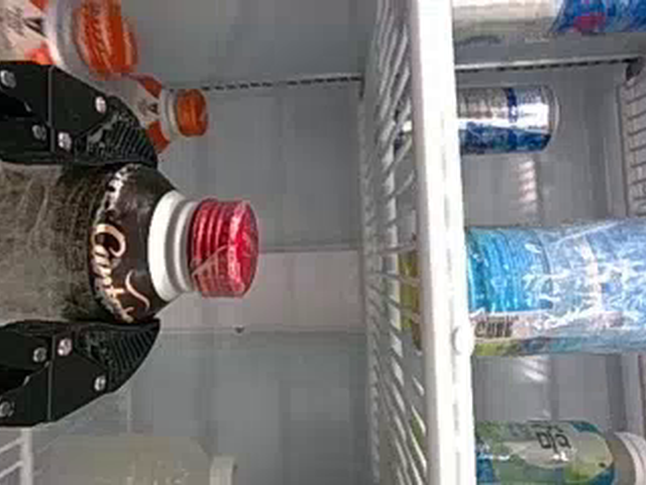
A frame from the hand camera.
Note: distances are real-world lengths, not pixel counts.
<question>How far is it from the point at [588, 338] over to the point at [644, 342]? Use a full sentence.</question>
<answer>The 3D distance between the point at [588, 338] and the point at [644, 342] comes to 2.7 cm.</answer>
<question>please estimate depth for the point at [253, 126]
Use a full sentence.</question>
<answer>The distance from the camera to the point at [253, 126] comes out to 50.4 cm.</answer>
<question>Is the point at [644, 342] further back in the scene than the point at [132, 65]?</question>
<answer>no</answer>
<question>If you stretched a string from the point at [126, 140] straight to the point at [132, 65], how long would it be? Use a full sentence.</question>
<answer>The segment joining the point at [126, 140] and the point at [132, 65] has a length of 11.0 cm.</answer>
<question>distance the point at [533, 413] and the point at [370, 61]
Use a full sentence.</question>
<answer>Measured point to point, the point at [533, 413] and the point at [370, 61] are 41.3 cm apart.</answer>
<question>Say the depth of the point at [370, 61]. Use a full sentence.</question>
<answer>From the lens, the point at [370, 61] is about 42.7 cm away.</answer>
